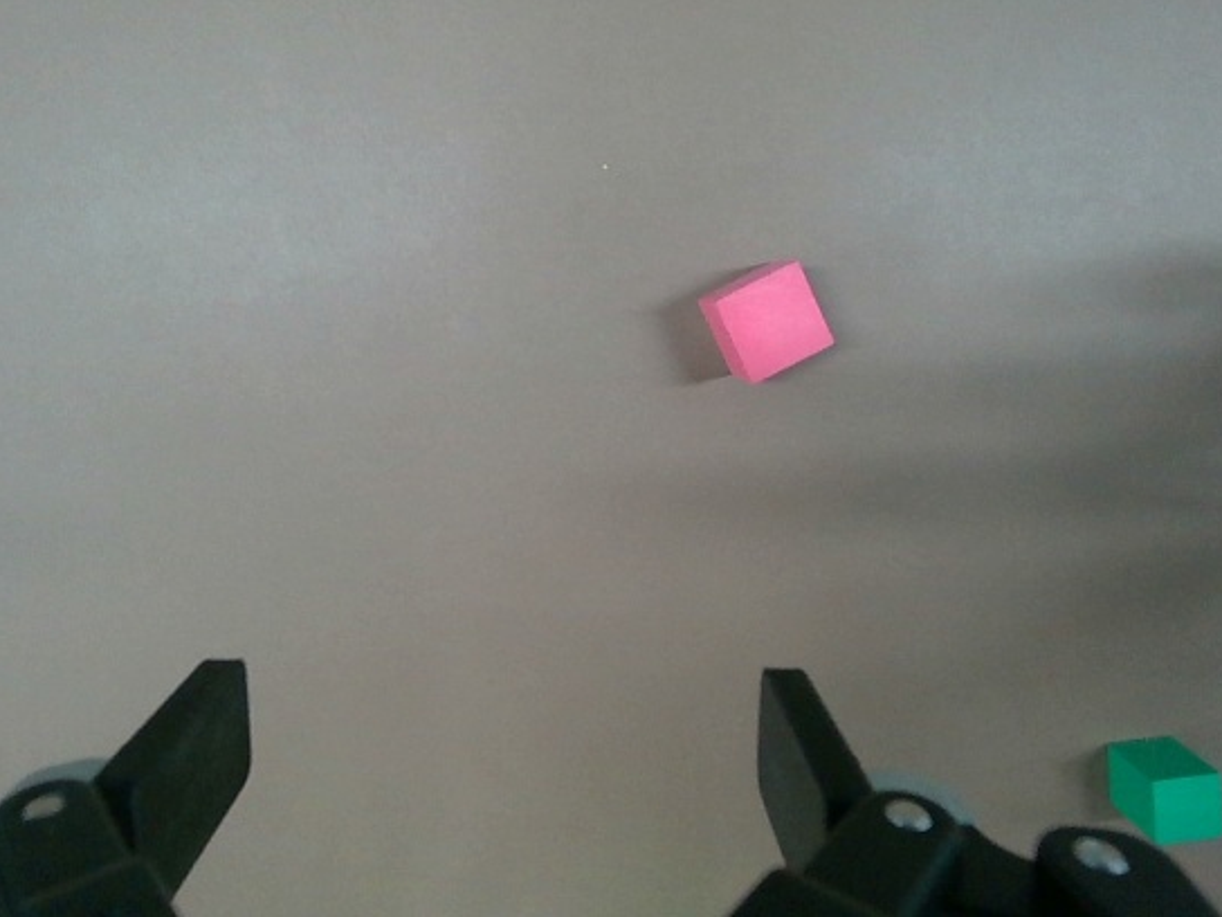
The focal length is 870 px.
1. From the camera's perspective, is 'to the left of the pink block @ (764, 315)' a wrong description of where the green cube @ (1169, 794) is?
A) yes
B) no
A
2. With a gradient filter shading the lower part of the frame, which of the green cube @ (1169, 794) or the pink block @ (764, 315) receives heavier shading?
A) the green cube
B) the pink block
A
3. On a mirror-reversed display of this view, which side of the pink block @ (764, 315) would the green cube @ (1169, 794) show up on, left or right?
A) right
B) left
B
